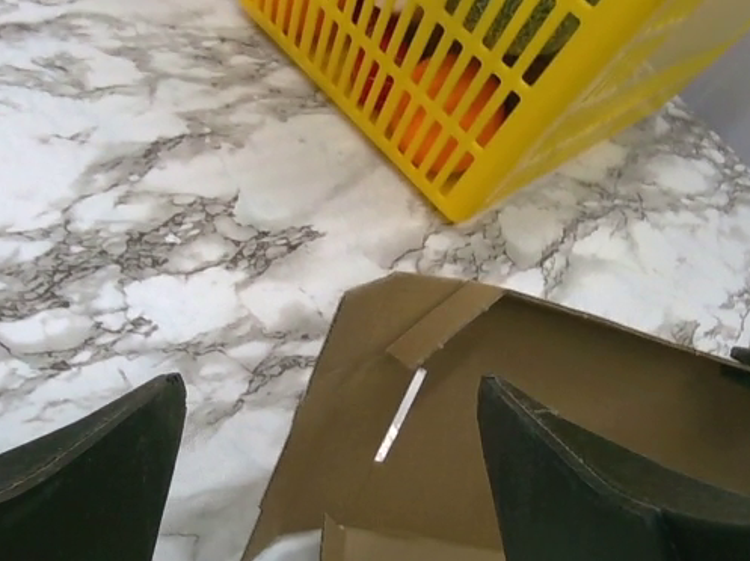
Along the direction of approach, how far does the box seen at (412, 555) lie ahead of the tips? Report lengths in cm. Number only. 0.8
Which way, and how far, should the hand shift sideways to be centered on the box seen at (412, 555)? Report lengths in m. 0.034 right
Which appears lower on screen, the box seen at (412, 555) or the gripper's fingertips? the box seen at (412, 555)
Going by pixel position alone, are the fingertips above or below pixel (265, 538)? above
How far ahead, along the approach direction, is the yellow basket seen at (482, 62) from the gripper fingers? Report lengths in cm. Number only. 22.9
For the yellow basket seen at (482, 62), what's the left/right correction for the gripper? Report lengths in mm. 76 right
